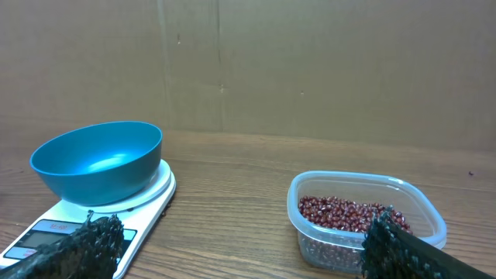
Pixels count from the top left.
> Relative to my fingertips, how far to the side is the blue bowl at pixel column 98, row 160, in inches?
left by 9.8 inches
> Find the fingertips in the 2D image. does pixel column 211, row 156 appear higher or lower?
higher
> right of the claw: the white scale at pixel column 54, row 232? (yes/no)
no
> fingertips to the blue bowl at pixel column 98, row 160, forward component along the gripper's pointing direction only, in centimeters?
approximately 29.1 centimeters
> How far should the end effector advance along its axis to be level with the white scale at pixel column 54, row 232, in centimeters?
approximately 16.4 centimeters
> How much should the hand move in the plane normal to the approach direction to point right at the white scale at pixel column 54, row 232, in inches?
left by 9.6 inches, down by 6.6 inches
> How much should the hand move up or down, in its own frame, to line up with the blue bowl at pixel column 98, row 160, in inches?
down by 5.3 inches
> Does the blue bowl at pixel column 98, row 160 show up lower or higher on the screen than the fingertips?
higher
